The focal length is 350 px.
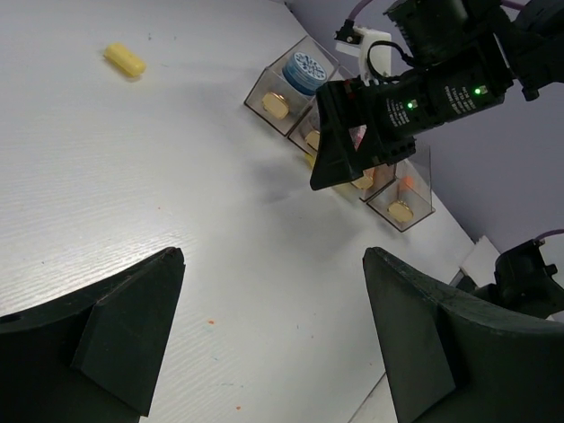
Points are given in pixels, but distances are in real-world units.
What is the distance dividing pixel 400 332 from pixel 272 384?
22.6 cm

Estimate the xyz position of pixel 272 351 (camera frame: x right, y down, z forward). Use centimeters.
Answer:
(-0.8, 12.5, 31.1)

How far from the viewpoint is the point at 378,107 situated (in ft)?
1.166

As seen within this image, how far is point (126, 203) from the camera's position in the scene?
0.311 metres

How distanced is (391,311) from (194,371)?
8.06 inches

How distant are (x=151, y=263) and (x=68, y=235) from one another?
19.0cm

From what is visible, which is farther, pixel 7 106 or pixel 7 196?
pixel 7 106

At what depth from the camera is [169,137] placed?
38.4cm

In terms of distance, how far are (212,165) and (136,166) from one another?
86 mm

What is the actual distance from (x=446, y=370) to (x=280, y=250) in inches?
12.42

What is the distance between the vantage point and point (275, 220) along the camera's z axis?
1.336 ft

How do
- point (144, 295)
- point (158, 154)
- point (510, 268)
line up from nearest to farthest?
point (144, 295), point (158, 154), point (510, 268)

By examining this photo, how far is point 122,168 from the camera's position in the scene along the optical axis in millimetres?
329

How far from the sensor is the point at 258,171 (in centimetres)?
43.8

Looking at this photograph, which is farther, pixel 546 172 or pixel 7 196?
pixel 546 172

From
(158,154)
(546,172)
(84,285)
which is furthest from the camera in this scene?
(546,172)

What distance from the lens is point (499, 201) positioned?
2.281 ft

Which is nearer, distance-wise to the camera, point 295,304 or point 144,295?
point 144,295

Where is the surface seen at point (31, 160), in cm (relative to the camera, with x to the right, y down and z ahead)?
(-20.2, -4.1, 28.4)

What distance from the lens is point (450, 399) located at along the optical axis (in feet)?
0.237

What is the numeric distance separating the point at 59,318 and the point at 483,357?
0.083 m

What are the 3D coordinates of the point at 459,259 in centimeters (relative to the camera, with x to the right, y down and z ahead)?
(31.7, 8.7, 61.9)

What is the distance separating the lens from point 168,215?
0.329 meters
